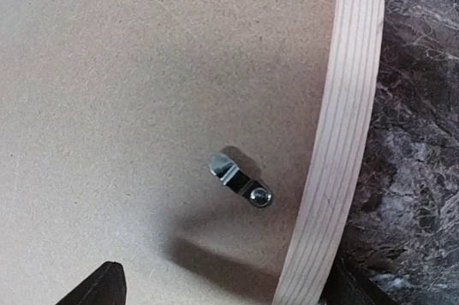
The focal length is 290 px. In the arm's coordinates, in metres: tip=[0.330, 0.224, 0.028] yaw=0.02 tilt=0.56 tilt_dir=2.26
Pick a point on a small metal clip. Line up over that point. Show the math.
Small metal clip: at (222, 167)
Going straight down, the gripper lands at: (239, 263)
Error right in the picture: about -0.006 m
Error up in the picture: about 0.038 m
Picture right, in the arm's axes = (cos(yaw), sin(yaw)) = (cos(0.02), sin(0.02)) = (1.000, 0.020)
Picture up, in the arm's axes = (-sin(yaw), cos(yaw)) = (-0.020, 1.000)
Move = error right * picture right + error up * picture up = -0.006 * (1.000, 0.020) + 0.038 * (-0.020, 1.000) = (-0.007, 0.038) m
New position = tip + move = (0.330, 0.224) + (-0.007, 0.038) = (0.323, 0.262) m
Distance to move = sqrt((-0.007)^2 + 0.038^2) = 0.039 m
Lined up already (within 0.02 m)? 0.039 >= 0.02, so no
